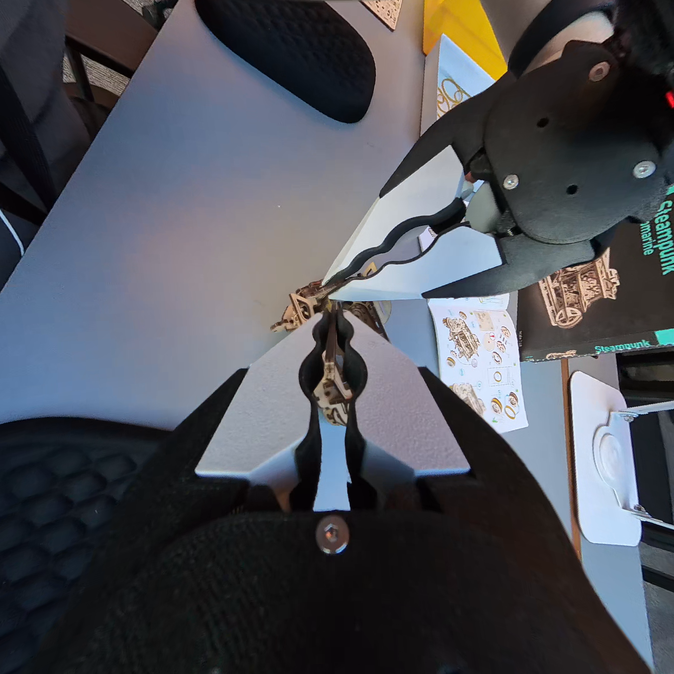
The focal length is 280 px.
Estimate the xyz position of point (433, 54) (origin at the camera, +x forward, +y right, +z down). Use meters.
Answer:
(0.386, 0.132, -0.385)

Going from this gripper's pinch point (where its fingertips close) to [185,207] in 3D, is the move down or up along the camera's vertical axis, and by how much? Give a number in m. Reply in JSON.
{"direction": "up", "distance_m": 0.088}

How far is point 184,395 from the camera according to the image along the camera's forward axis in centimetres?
19.5

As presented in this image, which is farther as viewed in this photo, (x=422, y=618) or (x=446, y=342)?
(x=446, y=342)

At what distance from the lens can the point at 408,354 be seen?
292mm

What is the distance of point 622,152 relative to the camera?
10.7 centimetres

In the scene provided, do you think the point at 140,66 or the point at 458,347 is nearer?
the point at 140,66

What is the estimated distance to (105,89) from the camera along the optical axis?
0.83 m

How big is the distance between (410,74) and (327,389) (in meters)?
0.46

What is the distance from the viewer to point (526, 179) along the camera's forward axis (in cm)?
12.2

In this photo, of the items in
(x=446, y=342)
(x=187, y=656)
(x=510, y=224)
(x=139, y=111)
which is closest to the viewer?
(x=187, y=656)

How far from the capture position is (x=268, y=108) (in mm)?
272

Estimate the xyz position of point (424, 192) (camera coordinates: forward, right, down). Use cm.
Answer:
(14.5, 4.5, -7.4)

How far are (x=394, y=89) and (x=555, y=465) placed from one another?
0.53 m

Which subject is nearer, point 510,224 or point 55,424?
point 510,224

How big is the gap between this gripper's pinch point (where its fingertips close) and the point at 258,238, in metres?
0.13

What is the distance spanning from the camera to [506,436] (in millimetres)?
336

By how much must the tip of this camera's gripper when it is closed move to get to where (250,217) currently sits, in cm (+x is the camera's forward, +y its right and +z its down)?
(8.9, -7.2, -8.9)

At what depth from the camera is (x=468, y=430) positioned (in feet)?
0.24

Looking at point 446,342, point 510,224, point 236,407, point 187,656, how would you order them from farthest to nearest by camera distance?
point 446,342 > point 510,224 > point 236,407 > point 187,656

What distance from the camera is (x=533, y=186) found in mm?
121

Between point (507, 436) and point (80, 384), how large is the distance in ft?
1.33

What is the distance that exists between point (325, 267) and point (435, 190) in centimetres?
13.9

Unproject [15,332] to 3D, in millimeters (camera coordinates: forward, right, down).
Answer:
(162, -184, -3)

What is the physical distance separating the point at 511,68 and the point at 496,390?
0.973ft

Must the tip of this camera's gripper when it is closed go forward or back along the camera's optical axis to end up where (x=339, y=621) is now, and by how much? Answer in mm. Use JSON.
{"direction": "back", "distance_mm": 112}

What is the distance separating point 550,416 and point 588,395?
0.350 ft
